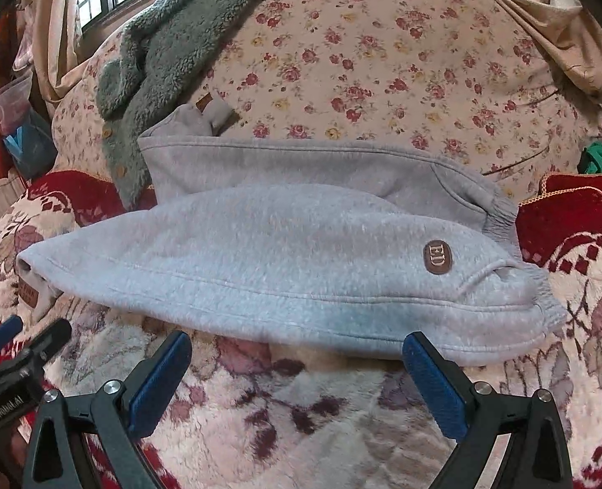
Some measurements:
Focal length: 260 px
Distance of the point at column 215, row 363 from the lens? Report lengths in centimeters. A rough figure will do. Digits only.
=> 19
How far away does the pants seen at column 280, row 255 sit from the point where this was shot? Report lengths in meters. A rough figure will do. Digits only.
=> 0.27
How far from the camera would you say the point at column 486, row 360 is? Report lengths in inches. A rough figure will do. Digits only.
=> 6
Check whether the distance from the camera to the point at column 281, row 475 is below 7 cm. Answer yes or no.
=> no
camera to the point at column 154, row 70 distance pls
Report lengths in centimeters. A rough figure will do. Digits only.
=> 36
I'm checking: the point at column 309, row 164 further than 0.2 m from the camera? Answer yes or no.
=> yes
